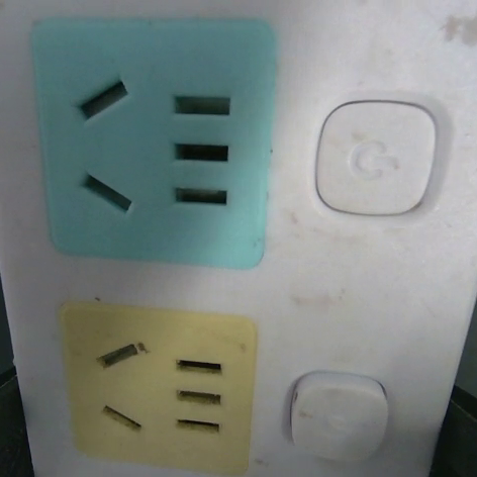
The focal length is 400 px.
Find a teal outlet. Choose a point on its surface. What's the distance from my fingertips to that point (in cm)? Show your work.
Where the fingertips would meet: pixel (220, 382), depth ≈ 9.6 cm
Teal outlet: pixel (154, 141), depth ≈ 6.1 cm
Ahead = object depth - fingertip depth = 6.1 - 9.6 = -3.5 cm
Right of the fingertips ≈ -1.0 cm
Down from the fingertips ≈ -4.9 cm
Total distance = √(ahead² + right² + down²) = √((-3.5)² + (-1.0)² + (-4.9)²) = 6.1 cm
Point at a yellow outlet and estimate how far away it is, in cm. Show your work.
Pixel: (158, 388)
Edges: (68, 380), (252, 397)
Span in the image = √((252 - 68)² + (397 - 380)²) = 185 px
Real span ≈ 3.6 cm
Distance = focal length × real span / span in the image = 400 × 3.6 / 185 = 7.8 cm
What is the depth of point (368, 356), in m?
0.069
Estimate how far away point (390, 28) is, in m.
0.055
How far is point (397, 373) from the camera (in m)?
0.069
